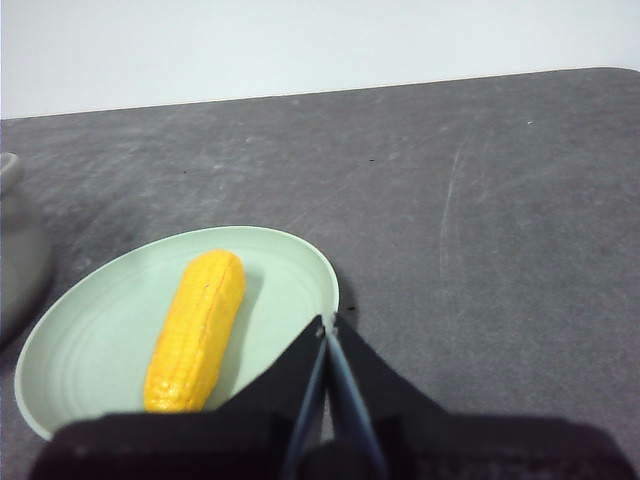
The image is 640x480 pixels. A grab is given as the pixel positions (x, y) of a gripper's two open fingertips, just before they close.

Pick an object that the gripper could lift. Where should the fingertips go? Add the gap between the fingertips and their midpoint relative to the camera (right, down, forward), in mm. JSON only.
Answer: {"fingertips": [[136, 380], [260, 323]], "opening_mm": 80, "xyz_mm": [-79, 70, 283]}

